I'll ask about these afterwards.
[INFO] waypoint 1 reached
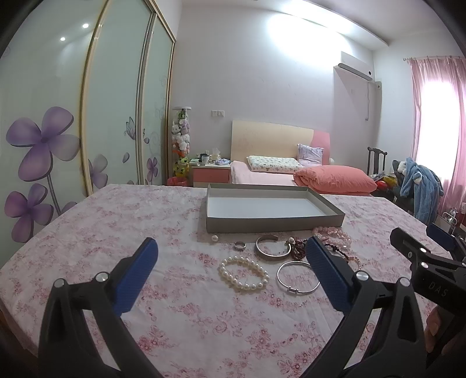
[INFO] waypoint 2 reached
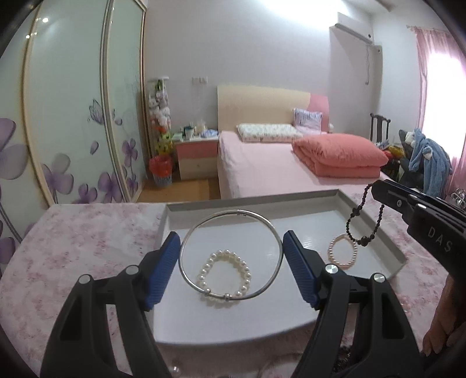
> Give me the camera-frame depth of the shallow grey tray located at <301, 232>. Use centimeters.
Maybe 26 centimetres.
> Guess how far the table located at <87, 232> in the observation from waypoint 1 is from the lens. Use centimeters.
Somewhere near 28 centimetres.
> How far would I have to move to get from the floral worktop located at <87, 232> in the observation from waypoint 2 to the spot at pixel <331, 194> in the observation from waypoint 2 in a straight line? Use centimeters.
Approximately 47 centimetres.
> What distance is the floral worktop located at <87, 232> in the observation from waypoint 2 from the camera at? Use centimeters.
It's about 24 centimetres away.
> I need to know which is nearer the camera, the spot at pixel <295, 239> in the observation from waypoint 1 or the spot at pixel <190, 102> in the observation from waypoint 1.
The spot at pixel <295, 239> in the observation from waypoint 1, I think.
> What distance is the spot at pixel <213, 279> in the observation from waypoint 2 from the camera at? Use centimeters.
19 centimetres, roughly.
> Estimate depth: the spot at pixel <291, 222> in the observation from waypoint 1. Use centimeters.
Depth: 35 centimetres.
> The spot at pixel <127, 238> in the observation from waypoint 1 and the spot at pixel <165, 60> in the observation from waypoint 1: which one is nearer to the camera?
The spot at pixel <127, 238> in the observation from waypoint 1 is nearer.
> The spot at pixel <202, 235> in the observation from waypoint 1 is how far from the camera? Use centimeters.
33 centimetres or so.
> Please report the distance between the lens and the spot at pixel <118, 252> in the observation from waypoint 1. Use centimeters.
Looks like 25 centimetres.
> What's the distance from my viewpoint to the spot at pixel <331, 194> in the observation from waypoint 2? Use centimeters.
It's about 32 centimetres away.
